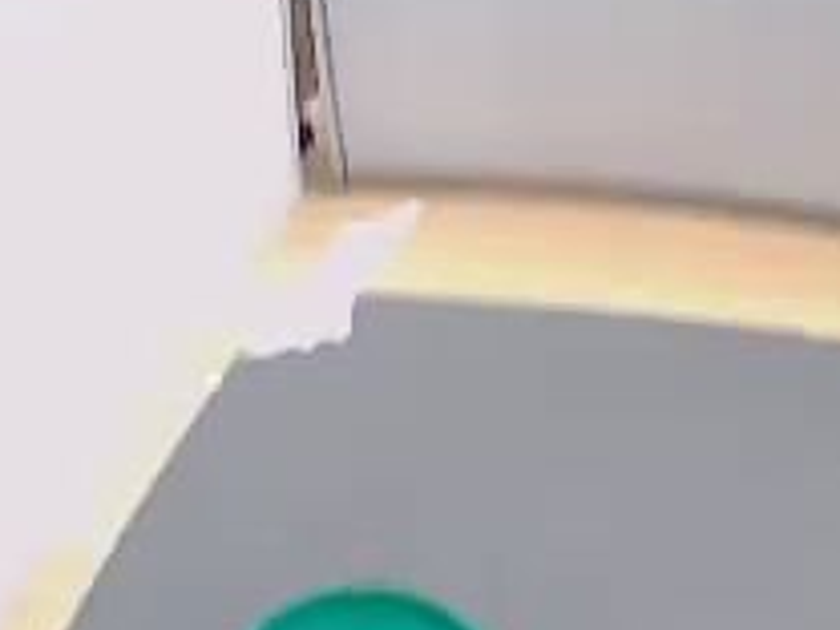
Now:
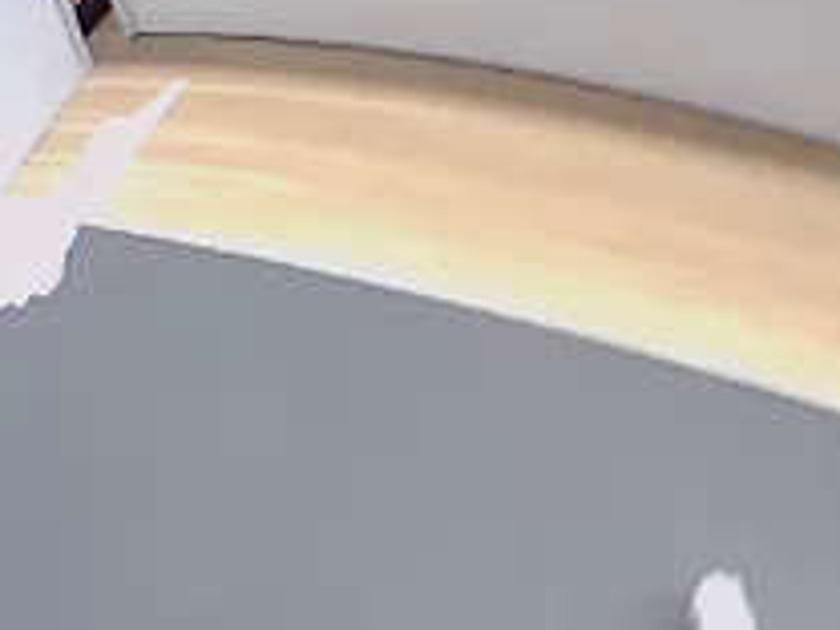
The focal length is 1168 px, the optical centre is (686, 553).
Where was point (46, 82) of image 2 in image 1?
[275, 186]
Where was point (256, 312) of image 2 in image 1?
[586, 339]
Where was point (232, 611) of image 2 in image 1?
[644, 523]
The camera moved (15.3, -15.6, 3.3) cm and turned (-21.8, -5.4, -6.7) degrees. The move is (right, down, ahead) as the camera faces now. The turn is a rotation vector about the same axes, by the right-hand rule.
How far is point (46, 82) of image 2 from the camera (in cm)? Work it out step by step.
In image 1: (275, 186)
Lens distortion: too large to triangulate
Depth by eye ≈ 35.5 cm
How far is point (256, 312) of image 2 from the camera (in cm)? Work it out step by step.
In image 1: (586, 339)
Lens distortion: too large to triangulate
Depth by eye ≈ 32.8 cm
